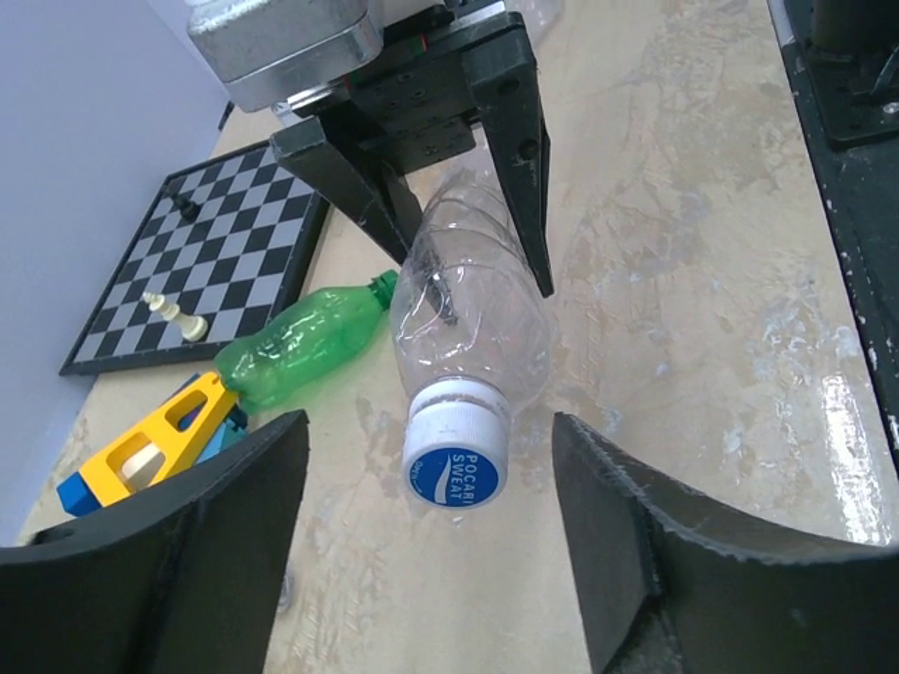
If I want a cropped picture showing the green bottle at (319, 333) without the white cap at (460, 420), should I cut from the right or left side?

Right

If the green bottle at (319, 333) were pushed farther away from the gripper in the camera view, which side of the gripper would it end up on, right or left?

Left

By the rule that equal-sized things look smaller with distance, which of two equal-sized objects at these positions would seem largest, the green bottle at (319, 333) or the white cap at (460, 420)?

The white cap

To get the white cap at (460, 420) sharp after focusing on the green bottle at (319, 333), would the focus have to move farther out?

No

